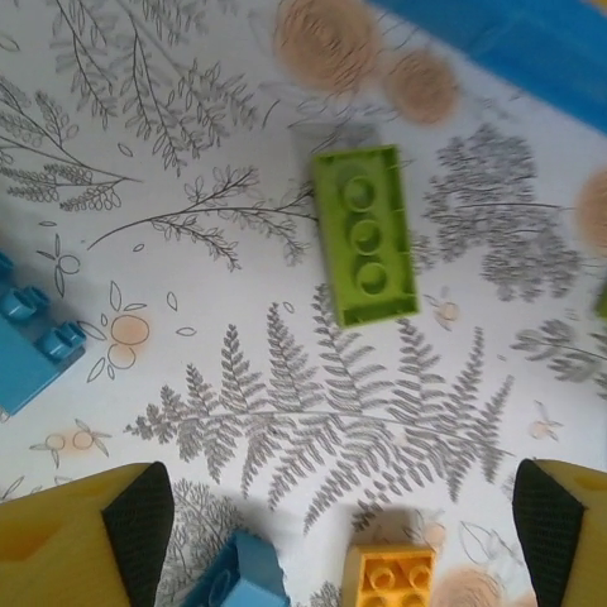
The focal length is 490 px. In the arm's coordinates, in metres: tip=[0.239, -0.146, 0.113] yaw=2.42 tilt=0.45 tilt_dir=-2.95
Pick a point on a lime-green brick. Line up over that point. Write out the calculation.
Lime-green brick: at (358, 183)
Going straight down, the gripper lands at: (266, 369)
Gap right in the picture ≈ 0.034 m
Gap up in the picture ≈ 0.069 m
Picture right, in the arm's axes = (cos(yaw), sin(yaw)) = (cos(2.42), sin(2.42)) = (-0.751, 0.661)
Picture up, in the arm's axes = (-sin(yaw), cos(yaw)) = (-0.661, -0.751)
Move = gap right × picture right + gap up × picture up = 0.034 × (-0.751, 0.661) + 0.069 × (-0.661, -0.751) = (-0.071, -0.029) m
Target = tip + move = (0.239, -0.146) + (-0.071, -0.029) = (0.168, -0.175) m
Distance to move = √((-0.071)² + (-0.029)²) = 0.077 m
Lined up already (within 0.02 m)? 0.077 ≥ 0.02, so no
